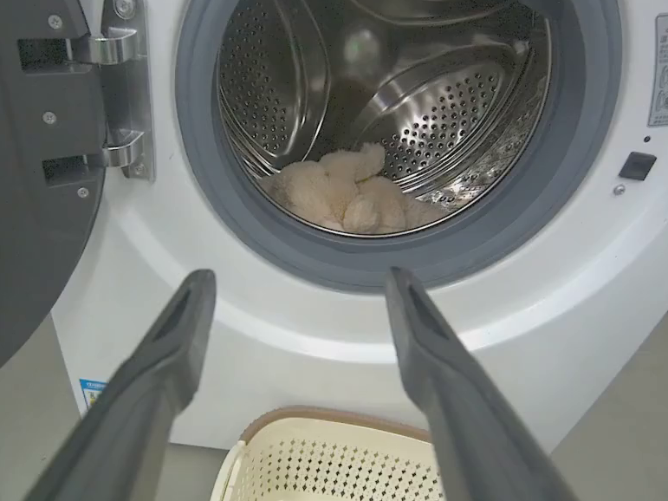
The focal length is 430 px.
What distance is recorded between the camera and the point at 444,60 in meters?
0.664

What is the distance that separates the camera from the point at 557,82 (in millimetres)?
345

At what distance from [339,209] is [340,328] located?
0.512 ft

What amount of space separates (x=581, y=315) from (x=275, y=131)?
510mm

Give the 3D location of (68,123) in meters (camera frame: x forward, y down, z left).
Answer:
(0.267, -0.084, 0.176)

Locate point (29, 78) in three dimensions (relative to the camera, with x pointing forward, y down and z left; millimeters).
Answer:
(240, -103, 182)

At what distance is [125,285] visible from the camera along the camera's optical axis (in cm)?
39.7

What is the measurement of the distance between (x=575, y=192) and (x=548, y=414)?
0.908 feet

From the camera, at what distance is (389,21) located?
628 millimetres

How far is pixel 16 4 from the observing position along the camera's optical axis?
0.219 metres

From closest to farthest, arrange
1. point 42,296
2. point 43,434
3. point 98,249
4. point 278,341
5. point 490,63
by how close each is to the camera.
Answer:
point 42,296 < point 98,249 < point 278,341 < point 43,434 < point 490,63

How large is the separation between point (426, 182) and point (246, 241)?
369 millimetres

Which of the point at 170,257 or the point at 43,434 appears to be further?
the point at 43,434

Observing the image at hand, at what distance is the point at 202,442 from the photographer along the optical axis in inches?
21.20

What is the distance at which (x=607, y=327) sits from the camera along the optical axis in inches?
16.62

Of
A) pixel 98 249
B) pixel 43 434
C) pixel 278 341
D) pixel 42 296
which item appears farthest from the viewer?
pixel 43 434

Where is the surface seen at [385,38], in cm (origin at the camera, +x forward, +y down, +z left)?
(64.4, -32.0, -7.6)

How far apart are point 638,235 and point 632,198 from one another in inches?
1.36

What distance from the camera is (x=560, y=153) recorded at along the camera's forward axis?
353mm

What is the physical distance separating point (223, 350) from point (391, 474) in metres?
0.263

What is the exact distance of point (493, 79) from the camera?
2.206 ft

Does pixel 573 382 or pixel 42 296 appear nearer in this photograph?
pixel 42 296
